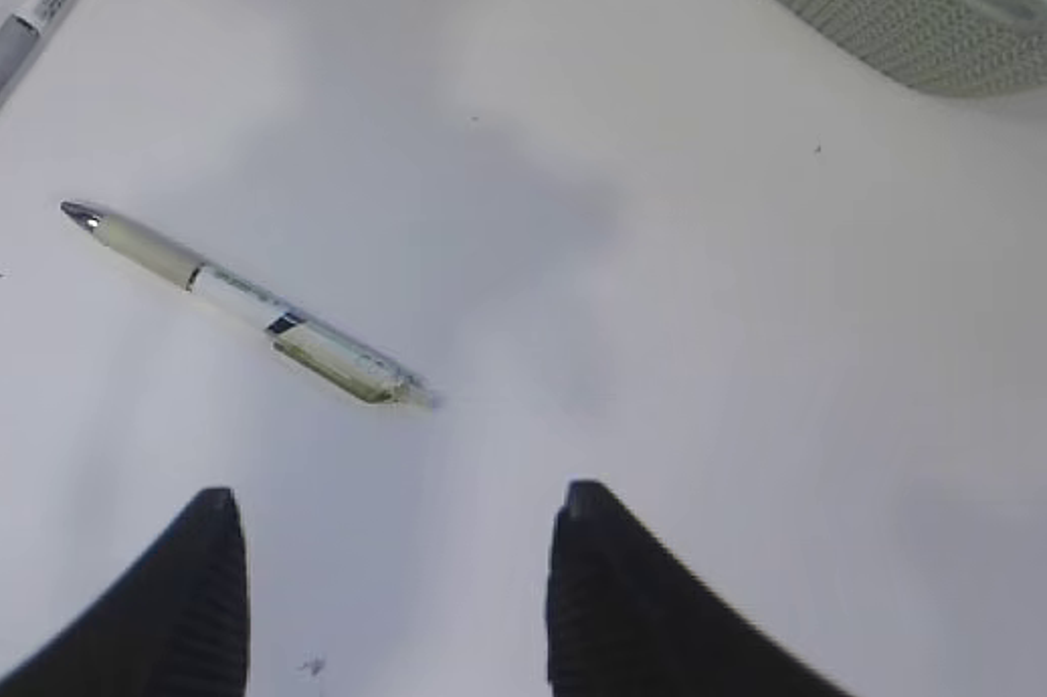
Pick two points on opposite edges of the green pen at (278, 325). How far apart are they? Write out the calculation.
Physical span ~ 14.9 cm
Edges: (62, 208), (427, 407)
Span in the image = sqrt((427 - 62)**2 + (407 - 208)**2) = 416 px
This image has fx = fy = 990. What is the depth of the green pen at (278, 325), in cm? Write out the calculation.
Depth = focal length * physical span / span in the image = 990 * 14.9 / 416 = 35.5 cm
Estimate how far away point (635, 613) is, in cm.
8.7
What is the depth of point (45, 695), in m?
0.075
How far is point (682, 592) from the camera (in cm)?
9.1
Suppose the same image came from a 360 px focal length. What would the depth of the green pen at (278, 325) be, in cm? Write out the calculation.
Depth = focal length * physical span / span in the image = 360 * 14.9 / 416 = 12.9 cm
